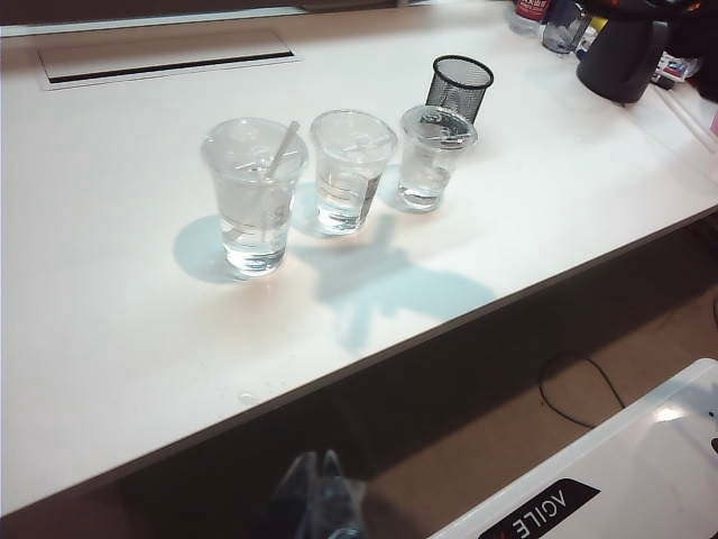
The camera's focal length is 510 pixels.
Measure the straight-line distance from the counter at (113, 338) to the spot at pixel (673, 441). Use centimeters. About 56.5 cm.
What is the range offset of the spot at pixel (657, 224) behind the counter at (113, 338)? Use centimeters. Something like 28.3 cm.
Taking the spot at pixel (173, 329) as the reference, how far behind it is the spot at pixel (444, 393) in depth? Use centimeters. Roughly 76.7 cm.
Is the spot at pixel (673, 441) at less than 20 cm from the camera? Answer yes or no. No.
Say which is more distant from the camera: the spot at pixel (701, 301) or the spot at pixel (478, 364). My answer is the spot at pixel (701, 301).
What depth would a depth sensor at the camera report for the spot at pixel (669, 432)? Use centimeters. Around 52.7 cm.
